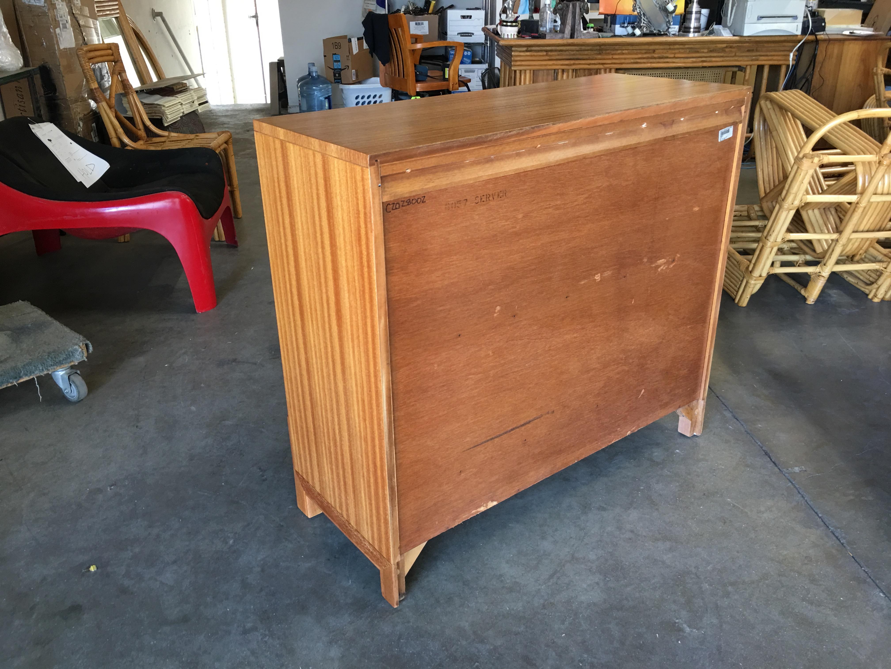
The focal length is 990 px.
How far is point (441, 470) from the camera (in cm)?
211.0
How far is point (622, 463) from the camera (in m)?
2.629
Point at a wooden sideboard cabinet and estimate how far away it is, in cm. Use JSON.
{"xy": [489, 288], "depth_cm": 200.8}
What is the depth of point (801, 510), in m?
2.431
